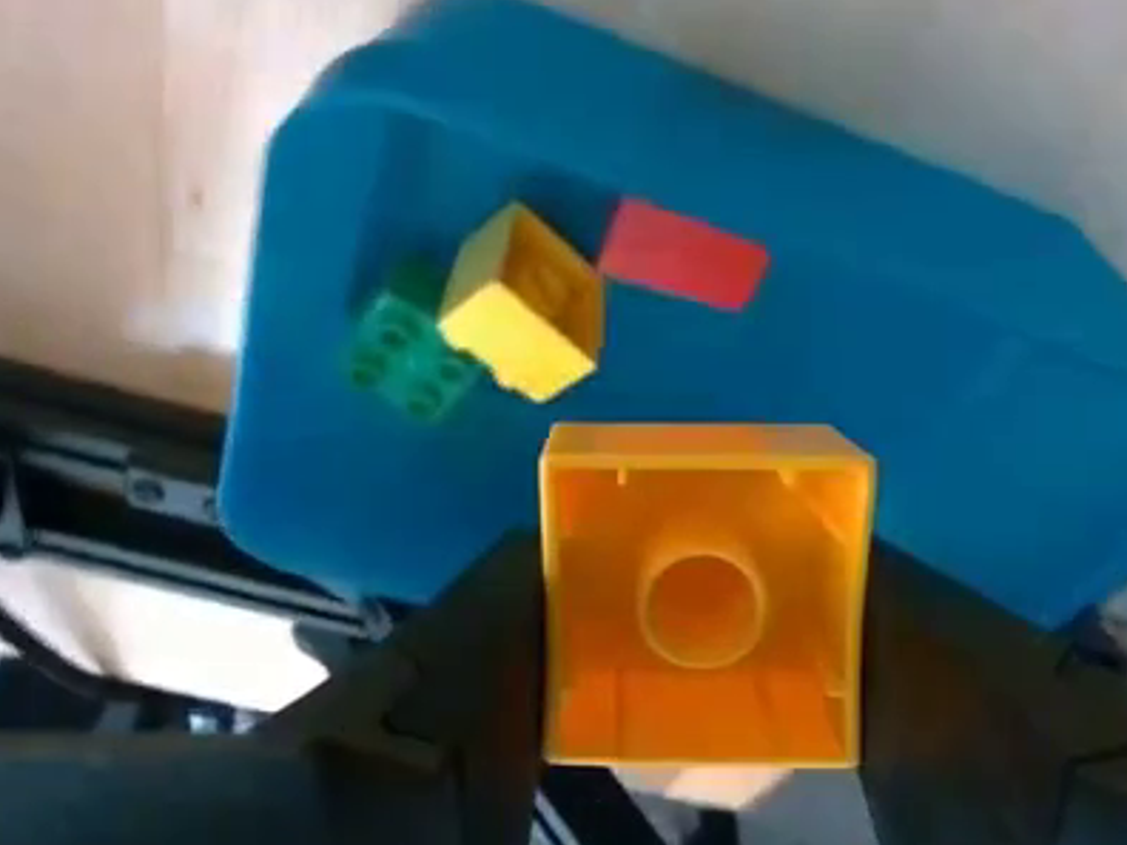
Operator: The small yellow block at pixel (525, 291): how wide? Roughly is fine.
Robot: 4 centimetres.
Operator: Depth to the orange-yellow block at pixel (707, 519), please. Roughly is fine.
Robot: 10 centimetres.
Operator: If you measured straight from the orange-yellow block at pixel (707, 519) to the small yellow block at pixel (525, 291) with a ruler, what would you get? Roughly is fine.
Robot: 10 centimetres.
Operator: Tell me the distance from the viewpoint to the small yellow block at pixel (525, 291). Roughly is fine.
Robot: 19 centimetres.
